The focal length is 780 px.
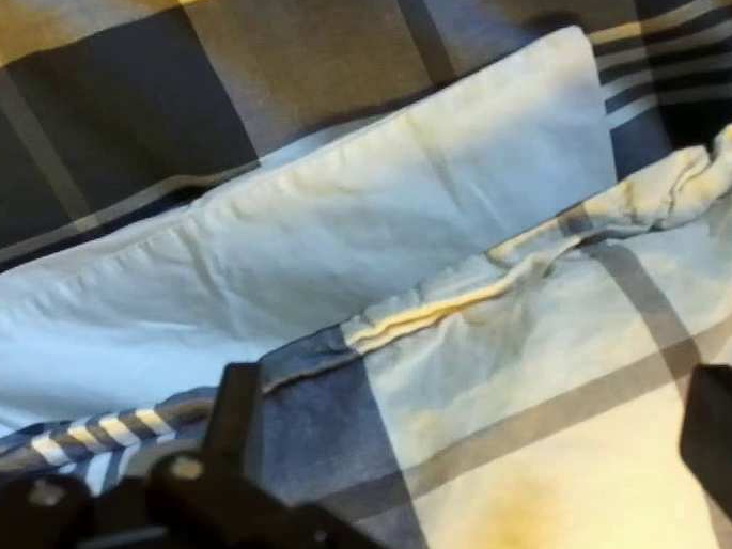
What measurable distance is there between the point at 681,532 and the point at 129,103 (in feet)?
0.751

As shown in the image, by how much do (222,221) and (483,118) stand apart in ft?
0.335

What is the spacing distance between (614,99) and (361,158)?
0.097m

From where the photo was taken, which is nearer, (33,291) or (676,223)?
(676,223)

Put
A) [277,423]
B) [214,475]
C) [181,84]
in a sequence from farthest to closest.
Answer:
[181,84]
[277,423]
[214,475]

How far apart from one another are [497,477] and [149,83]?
0.188 meters

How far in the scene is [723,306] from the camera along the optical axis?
0.218 m

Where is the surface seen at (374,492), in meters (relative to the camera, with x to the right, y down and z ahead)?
(0.002, 0.055, 0.196)

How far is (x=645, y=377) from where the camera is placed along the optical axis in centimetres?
20.6

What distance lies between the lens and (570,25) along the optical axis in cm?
28.6

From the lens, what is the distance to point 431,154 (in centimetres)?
28.4

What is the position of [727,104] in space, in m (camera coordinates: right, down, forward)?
(0.132, -0.062, 0.299)

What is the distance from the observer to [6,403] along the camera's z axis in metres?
0.301

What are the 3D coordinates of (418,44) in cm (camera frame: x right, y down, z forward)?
(1.8, -8.2, 28.4)

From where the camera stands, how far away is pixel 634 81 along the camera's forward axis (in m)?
0.300

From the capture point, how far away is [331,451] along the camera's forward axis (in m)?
0.204

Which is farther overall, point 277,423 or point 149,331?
point 149,331

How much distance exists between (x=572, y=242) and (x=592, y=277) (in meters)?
0.013

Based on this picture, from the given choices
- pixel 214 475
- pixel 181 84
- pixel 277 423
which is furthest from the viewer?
pixel 181 84

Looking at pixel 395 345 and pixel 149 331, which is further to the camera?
pixel 149 331

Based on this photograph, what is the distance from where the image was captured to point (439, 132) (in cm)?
28.4

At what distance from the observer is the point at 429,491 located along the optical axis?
196 millimetres
